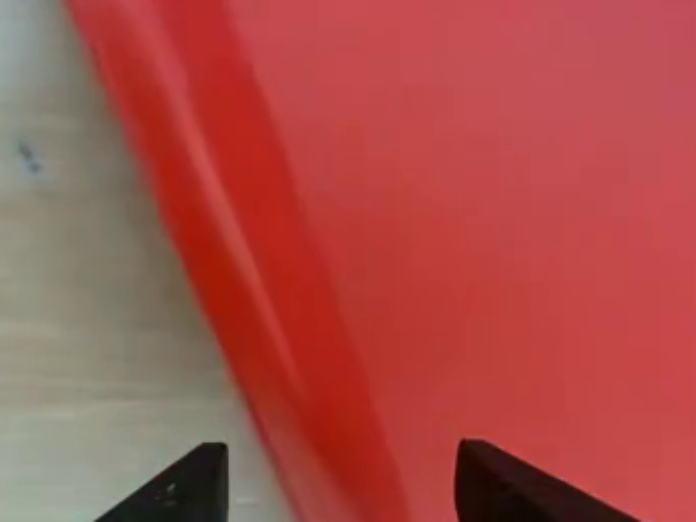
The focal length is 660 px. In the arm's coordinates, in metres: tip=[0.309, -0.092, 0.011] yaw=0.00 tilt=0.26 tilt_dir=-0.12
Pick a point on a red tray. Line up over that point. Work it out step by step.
Red tray: pixel (543, 200)
Where the gripper would land: (300, 422)
Gap right in the picture ≈ 0.047 m
Gap up in the picture ≈ 0.040 m
Picture right, in the arm's axes = (cos(yaw), sin(yaw)) = (cos(0.00), sin(0.00)) = (1.000, 0.000)
Picture up, in the arm's axes = (-sin(yaw), cos(yaw)) = (0.000, 1.000)
Move = gap right × picture right + gap up × picture up = 0.047 × (1.000, 0.000) + 0.040 × (0.000, 1.000) = (0.047, 0.040) m
Goal = tip + move = (0.309, -0.092) + (0.047, 0.040) = (0.356, -0.052) m
Length of the move = √(0.047² + 0.040²) = 0.062 m
Lined up before moving (within 0.02 m)? 0.062 ≥ 0.02, so no
